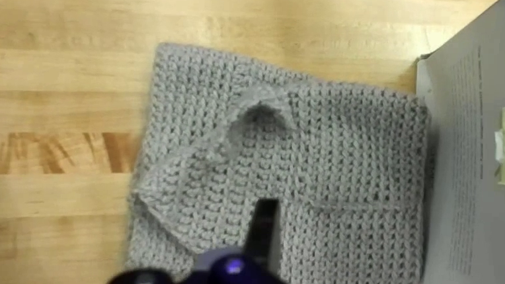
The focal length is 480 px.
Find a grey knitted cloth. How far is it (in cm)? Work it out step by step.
Location: (298, 158)
Edge pixels: (138, 153), (424, 206)
Size in pixels = √((424 - 138)² + (206 - 153)²) = 291 px
Actual size ≈ 18.4 cm
Depth = focal length · actual size / size in pixels = 480 · 18.4 / 291 = 30.4 cm
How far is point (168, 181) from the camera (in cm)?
28.9
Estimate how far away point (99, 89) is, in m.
0.313
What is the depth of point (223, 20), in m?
0.327
